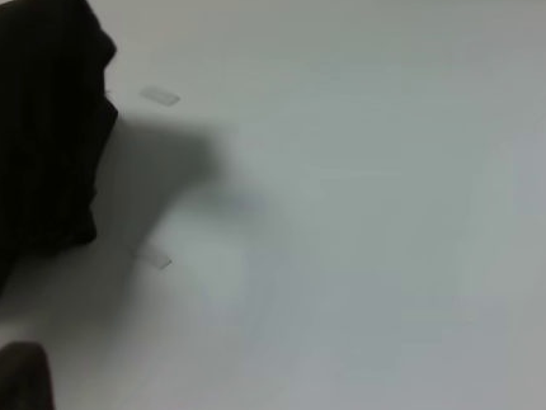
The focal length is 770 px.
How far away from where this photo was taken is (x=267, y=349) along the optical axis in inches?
16.85

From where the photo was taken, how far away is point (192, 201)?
503mm

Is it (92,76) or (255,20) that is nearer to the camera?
(92,76)

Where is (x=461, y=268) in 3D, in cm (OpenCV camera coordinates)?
(11.2, 3.8, 45.5)

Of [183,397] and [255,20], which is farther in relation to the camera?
[255,20]

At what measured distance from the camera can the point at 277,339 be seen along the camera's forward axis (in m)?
0.432

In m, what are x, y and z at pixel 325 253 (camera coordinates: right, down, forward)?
(0.032, 0.029, 0.469)

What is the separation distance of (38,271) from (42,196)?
0.169 feet

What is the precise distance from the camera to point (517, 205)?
0.485 m

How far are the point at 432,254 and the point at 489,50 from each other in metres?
0.207

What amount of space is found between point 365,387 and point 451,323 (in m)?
0.064

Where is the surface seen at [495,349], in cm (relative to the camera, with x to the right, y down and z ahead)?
(12.2, 7.9, 41.9)

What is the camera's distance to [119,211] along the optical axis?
50.1cm

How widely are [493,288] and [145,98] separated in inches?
11.16

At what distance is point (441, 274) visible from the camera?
0.453 m

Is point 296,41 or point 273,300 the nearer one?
point 273,300

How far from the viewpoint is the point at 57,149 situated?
0.455 metres

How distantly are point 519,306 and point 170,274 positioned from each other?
204mm

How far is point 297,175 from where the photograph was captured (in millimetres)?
512

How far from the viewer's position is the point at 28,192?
0.432 m

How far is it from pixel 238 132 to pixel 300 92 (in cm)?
6.0
